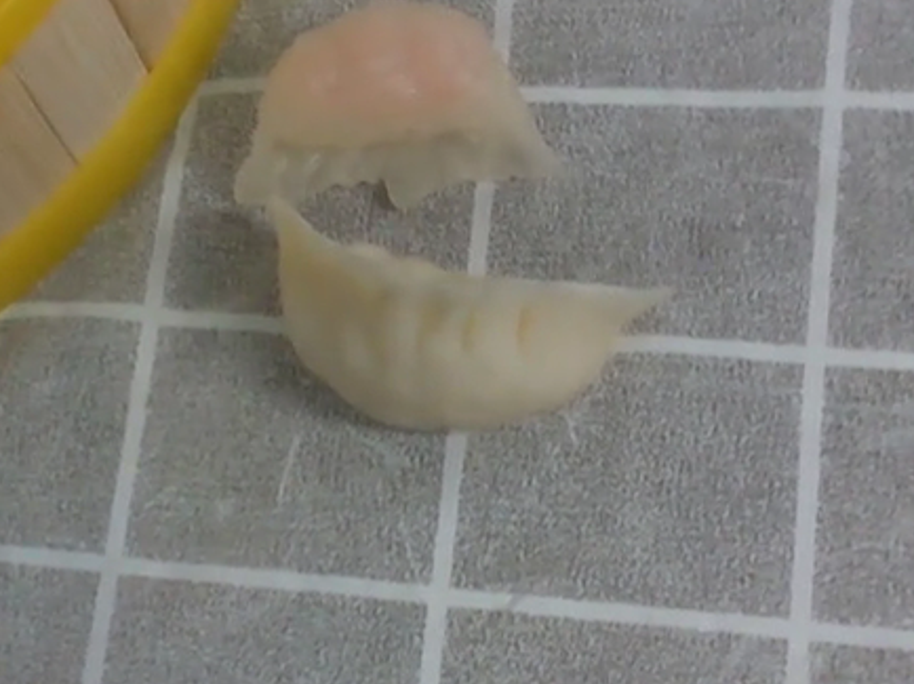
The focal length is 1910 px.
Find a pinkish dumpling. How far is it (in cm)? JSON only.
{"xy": [396, 108], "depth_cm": 28.1}
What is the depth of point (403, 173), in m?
0.29
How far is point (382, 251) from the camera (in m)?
0.27
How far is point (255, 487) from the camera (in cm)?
28.3
